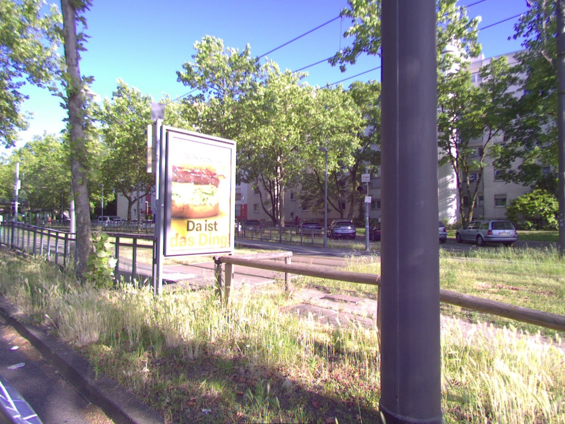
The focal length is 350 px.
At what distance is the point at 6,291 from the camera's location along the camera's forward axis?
6544 mm

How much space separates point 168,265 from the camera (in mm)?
10548

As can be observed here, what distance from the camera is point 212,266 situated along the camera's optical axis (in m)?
10.2

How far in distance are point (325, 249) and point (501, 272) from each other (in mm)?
8020

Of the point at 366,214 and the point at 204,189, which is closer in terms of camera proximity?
the point at 204,189

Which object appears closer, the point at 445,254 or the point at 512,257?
the point at 512,257

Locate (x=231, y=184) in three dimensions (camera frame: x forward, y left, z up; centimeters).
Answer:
(623, 91, 47)

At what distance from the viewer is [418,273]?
832 centimetres

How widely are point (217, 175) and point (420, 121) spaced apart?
451 cm

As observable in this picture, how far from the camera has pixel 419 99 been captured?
6.32 feet

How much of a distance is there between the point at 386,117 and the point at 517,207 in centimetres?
3724

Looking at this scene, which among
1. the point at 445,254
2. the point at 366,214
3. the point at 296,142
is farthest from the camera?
the point at 366,214

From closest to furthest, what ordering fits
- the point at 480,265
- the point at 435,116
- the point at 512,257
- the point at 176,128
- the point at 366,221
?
the point at 435,116 < the point at 176,128 < the point at 480,265 < the point at 512,257 < the point at 366,221

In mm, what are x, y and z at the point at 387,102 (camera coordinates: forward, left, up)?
(2077, -616, 626)

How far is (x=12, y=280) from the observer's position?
6808 mm

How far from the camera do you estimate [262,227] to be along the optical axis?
62.9ft

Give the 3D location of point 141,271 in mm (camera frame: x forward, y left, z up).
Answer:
(9180, 3681, -1511)

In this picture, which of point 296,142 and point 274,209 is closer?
point 296,142

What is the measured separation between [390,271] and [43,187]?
60.9m

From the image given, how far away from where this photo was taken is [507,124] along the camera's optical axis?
2748 cm

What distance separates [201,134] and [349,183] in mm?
40418

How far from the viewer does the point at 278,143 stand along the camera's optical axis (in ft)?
87.2

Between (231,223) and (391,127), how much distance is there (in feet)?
14.7
